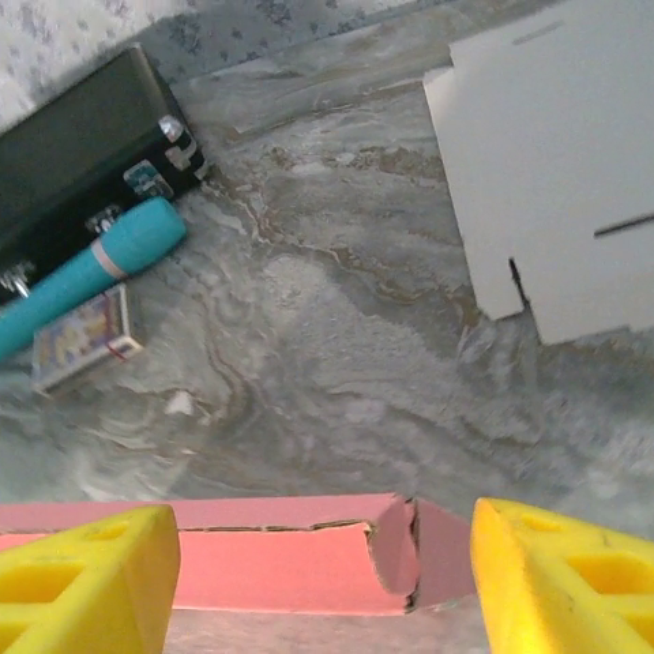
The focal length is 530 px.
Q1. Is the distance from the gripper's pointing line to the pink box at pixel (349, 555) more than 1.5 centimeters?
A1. Yes.

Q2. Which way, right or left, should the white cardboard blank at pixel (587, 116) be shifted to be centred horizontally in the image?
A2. left

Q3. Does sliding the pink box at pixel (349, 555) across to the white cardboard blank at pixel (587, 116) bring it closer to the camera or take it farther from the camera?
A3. farther

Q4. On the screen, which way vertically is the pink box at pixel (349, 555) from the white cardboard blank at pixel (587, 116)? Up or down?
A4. down

